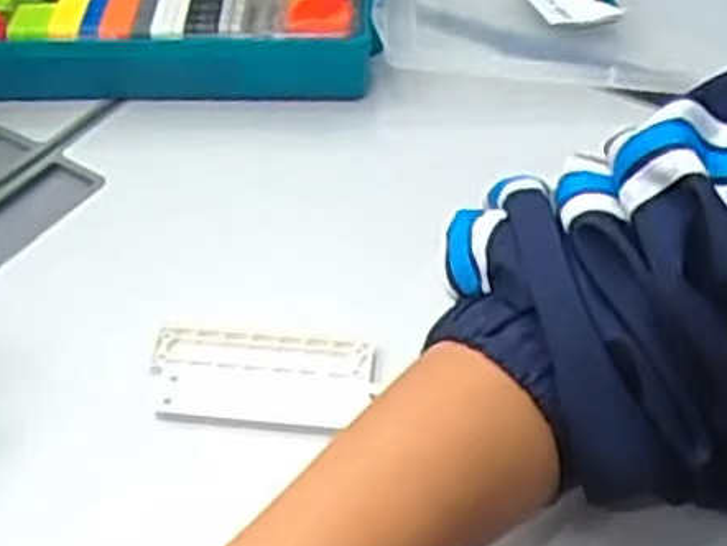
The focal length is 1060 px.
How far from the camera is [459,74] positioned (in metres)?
0.60

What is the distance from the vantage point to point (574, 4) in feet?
2.14

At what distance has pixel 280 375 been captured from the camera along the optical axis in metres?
0.47

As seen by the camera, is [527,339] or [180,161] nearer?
[527,339]

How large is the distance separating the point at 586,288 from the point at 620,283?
11mm

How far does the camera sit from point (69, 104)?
613mm

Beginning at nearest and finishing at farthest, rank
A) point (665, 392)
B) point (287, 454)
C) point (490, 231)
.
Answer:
1. point (665, 392)
2. point (490, 231)
3. point (287, 454)

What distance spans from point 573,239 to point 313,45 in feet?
0.89

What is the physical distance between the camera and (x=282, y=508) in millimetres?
320

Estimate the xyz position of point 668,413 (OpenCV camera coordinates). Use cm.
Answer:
(9.7, 4.5, 34.9)

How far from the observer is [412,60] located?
598mm

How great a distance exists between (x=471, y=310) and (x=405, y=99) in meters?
0.25

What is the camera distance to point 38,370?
0.48 meters

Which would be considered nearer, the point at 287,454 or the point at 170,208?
the point at 287,454

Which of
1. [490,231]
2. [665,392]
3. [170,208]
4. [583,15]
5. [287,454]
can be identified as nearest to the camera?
[665,392]

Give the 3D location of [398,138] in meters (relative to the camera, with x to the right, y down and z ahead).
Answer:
(0.019, -0.076, 0.606)

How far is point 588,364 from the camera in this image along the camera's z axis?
1.155 ft

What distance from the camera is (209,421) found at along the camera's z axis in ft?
1.50

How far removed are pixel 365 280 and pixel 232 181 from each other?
0.10 metres

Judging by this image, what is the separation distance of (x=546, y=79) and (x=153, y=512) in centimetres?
32.5

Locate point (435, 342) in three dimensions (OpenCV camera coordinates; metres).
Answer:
(0.025, 0.025, 0.387)
